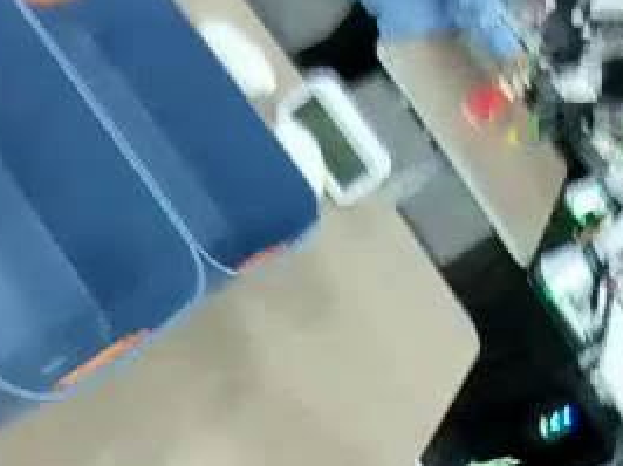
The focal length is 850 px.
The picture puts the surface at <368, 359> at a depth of 80.3cm.
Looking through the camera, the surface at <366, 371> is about 79.2cm away.
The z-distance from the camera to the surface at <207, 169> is 72.5cm.
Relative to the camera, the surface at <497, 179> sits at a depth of 186.1cm.
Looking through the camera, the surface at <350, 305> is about 83.2cm away.
